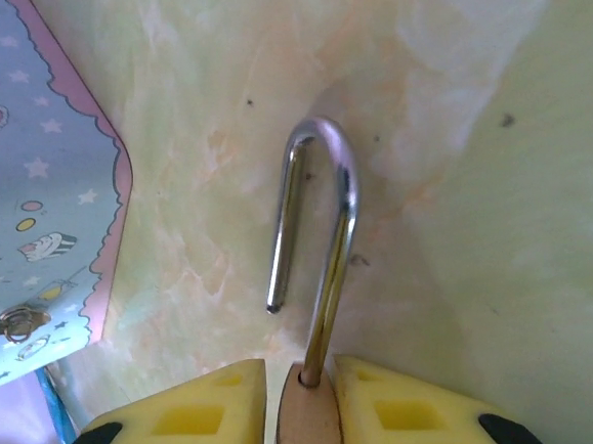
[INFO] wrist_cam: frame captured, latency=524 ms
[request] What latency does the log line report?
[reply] 524 ms
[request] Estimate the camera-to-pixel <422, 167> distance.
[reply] The depth is 6.3cm.
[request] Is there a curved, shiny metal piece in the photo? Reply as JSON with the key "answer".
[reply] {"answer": "yes"}
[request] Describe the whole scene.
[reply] Yellow gripper jaws at the bottom edge are around a tan piece with a shiny, hook-shaped metal rod coming out of it. Behind it is a pale, marbled surface in green, cream and peach tones with a few dark specks. On the left is part of a light blue case with a pink scalloped border, white stars and a metal clasp.
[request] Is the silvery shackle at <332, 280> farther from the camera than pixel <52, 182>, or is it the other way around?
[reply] I'd go with pixel <52, 182>.
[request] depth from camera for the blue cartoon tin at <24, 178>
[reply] It's about 11.8cm away.
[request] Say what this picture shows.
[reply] A shiny bent metal rod set in a tan piece sits between yellow gripper jaws over a marbled surface, with a blue and pink cartoon-patterned case at the left.
